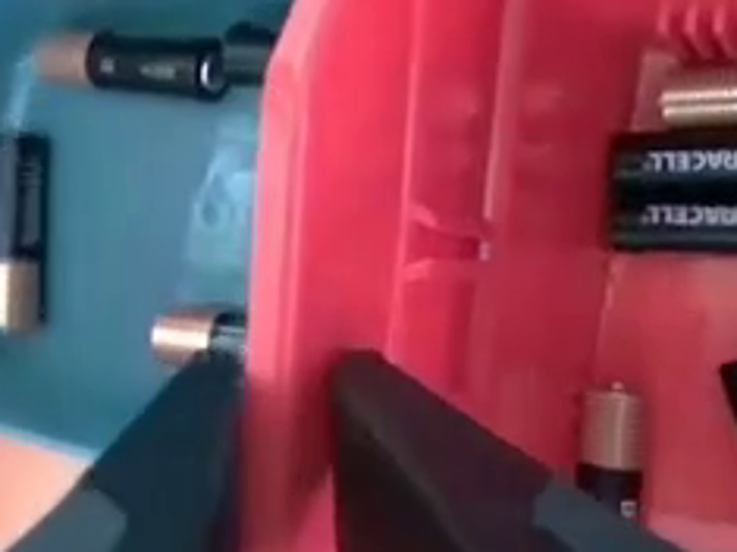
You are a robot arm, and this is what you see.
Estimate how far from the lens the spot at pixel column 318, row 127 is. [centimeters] 10 centimeters
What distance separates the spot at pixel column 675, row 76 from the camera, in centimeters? 16 centimeters
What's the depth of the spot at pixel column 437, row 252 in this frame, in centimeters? 12 centimeters
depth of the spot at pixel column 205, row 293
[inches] 9 inches
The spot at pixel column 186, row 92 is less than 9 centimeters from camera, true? no
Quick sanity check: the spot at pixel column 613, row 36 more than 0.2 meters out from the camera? no
